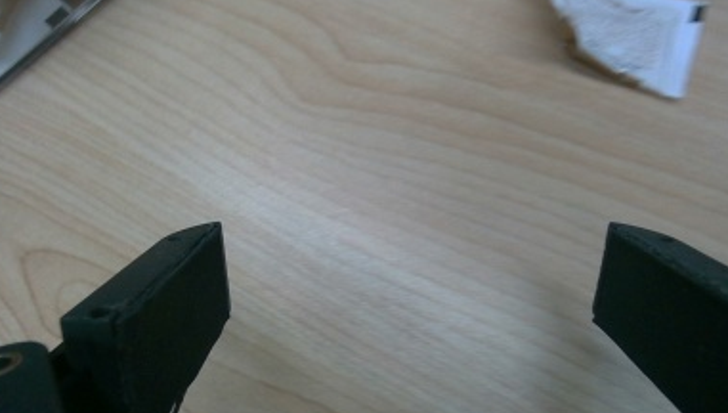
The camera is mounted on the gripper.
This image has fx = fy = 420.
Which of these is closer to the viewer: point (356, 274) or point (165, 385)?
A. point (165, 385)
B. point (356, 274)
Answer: A.
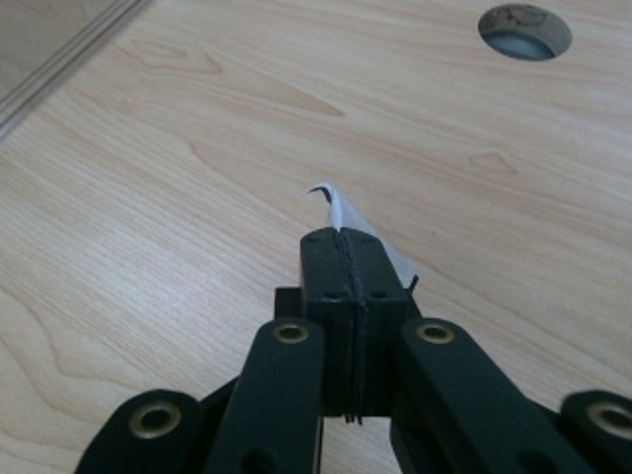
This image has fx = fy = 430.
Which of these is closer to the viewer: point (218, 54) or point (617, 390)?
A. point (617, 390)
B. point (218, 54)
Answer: A.
